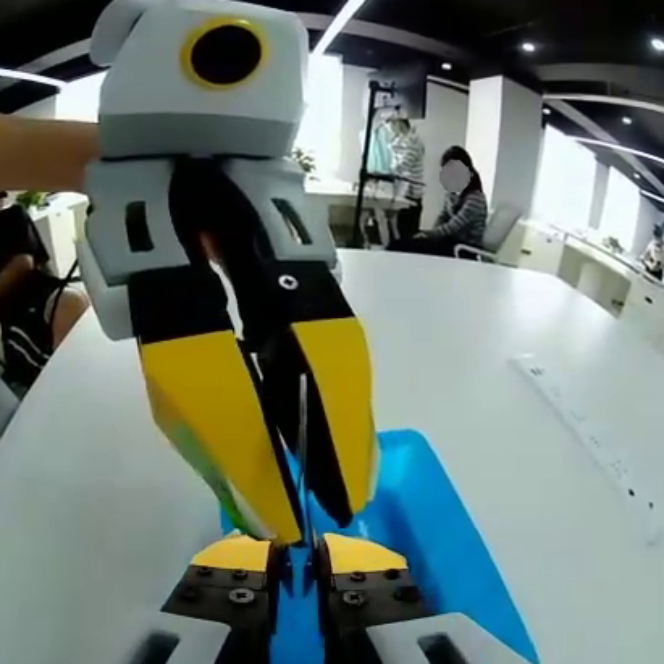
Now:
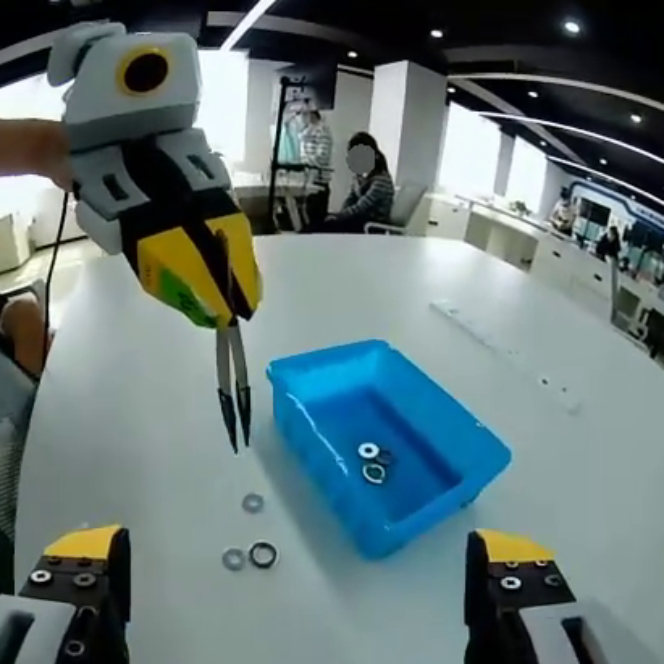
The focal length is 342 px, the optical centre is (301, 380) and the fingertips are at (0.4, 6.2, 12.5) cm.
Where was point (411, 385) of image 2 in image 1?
[439, 506]
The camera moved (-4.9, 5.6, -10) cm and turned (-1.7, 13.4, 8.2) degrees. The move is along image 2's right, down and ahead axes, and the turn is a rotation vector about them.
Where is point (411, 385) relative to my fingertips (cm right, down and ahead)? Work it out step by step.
In image 1: (439, 506)
Lens distortion: too large to triangulate
Depth ≈ 28.8 cm
Right of the camera ≈ 9.5 cm
Down from the camera ≈ 0.4 cm
Offset = (right, down, depth) - fingertips = (9.5, 0.4, 28.8) - (0.4, 6.2, 12.5) = (9.1, -5.8, 16.3) cm
Between the fingers? no
